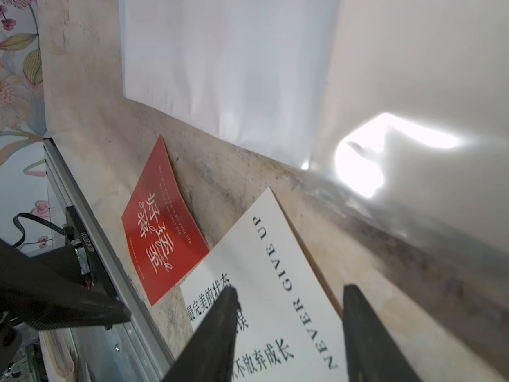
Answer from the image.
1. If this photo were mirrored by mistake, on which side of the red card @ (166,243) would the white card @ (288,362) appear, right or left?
Left
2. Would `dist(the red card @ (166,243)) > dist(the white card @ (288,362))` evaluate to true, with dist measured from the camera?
Yes
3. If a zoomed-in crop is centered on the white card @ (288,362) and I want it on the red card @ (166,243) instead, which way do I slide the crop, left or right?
Left
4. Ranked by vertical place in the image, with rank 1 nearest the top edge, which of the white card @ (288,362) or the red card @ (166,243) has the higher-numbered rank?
The white card
